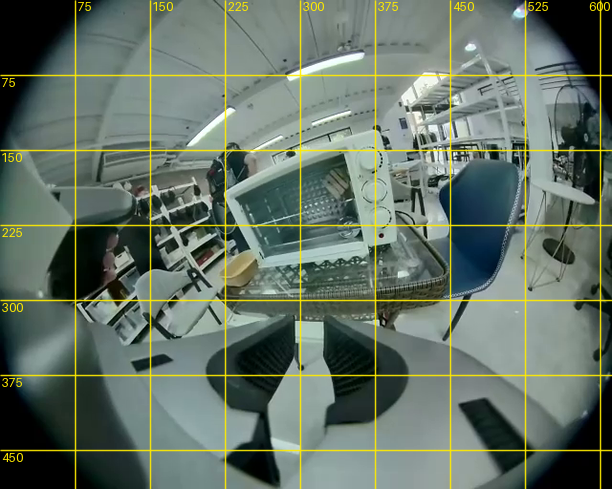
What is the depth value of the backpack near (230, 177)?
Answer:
roughly 138 cm
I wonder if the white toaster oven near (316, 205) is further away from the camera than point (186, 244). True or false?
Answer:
false
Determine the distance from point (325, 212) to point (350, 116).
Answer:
roughly 531 cm
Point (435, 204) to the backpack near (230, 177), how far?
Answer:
roughly 319 cm
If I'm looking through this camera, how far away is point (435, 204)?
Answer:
roughly 205 cm
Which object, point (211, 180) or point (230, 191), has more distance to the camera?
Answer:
point (211, 180)
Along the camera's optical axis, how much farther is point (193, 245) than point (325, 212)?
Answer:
roughly 186 cm
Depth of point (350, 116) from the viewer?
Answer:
roughly 370 cm
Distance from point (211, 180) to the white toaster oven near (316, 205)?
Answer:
roughly 147 cm
